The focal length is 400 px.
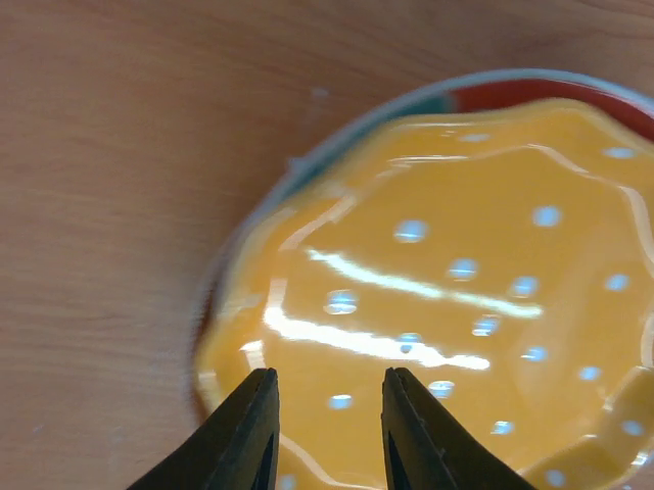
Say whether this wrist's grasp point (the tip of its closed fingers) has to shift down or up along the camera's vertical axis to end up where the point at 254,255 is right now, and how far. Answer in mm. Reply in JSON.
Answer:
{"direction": "up", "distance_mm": 32}

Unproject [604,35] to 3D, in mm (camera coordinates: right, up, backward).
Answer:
(138, 104, -195)

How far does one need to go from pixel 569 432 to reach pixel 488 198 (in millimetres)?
123

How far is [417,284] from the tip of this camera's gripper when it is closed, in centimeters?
6.3

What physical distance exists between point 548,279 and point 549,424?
72mm

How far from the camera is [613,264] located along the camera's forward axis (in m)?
0.151

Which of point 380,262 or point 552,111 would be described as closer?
point 552,111

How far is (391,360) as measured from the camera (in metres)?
0.159

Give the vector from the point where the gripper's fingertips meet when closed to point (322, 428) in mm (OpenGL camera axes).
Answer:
(-2, -41, -71)

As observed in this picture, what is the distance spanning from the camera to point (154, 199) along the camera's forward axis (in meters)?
0.183

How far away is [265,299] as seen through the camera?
5.27 inches

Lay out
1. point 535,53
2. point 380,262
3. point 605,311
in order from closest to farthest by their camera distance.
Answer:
point 380,262 < point 605,311 < point 535,53

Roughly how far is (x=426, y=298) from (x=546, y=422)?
0.089 m

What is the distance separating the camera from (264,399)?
0.252ft

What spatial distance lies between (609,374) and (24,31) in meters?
0.280

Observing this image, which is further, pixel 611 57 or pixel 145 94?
pixel 611 57

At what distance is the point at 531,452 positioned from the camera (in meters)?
0.182

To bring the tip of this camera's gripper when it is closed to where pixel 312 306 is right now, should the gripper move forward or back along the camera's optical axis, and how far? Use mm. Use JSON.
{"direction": "forward", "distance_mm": 46}

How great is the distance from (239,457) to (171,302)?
0.151 meters

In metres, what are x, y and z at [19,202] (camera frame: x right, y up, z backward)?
(-0.134, 0.019, -0.175)

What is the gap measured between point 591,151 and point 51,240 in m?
0.217

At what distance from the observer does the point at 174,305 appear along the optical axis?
0.650ft

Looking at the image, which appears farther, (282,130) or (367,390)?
(282,130)

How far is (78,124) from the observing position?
170 millimetres

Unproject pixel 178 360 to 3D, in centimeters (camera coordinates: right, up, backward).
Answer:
(-7.5, -5.9, -20.6)

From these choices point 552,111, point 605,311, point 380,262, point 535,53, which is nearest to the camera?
point 552,111

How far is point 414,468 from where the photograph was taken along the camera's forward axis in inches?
2.64
